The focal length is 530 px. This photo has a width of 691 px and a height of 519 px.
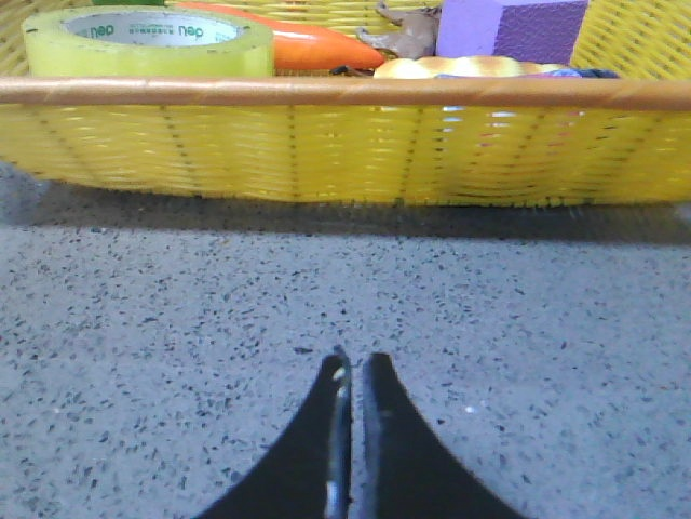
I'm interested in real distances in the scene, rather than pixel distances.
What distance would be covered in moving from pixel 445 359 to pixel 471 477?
11.1 centimetres

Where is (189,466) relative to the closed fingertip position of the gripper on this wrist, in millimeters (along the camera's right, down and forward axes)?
(-45, 28, 29)

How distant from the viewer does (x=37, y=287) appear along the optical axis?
0.198 m

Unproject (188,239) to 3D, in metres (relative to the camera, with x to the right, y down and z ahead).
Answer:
(-0.069, -0.004, 0.225)

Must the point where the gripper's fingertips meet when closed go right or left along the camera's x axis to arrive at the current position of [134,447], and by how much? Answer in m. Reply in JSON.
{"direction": "left", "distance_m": 0.061}

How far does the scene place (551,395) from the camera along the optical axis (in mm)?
171

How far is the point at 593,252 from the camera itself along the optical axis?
0.232m

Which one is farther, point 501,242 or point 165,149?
point 501,242

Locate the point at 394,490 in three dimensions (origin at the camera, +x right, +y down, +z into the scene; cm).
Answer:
(0.6, 3.1, 6.8)

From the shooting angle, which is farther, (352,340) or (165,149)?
(165,149)

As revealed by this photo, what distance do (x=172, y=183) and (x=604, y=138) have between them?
0.571ft

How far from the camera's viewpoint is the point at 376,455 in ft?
0.251

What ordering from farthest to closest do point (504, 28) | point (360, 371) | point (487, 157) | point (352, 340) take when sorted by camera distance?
point (504, 28) > point (487, 157) > point (352, 340) > point (360, 371)

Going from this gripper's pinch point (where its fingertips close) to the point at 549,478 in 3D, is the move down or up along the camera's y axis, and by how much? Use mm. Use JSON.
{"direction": "down", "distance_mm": 32}

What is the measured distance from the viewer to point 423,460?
0.245ft

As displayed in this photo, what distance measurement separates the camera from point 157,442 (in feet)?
0.496

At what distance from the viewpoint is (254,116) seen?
0.187m

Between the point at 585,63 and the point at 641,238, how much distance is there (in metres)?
0.191

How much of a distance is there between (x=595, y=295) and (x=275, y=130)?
0.139m

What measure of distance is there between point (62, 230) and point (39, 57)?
0.072 m

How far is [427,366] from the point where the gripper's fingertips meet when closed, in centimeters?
6.5

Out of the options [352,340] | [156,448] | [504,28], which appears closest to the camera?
[156,448]

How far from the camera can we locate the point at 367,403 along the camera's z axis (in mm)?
92

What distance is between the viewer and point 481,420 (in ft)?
0.531

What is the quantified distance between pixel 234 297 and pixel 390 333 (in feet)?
0.196

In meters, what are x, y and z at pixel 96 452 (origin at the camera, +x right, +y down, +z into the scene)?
(-0.070, 0.057, 0.148)

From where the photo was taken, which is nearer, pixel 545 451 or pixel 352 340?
pixel 545 451
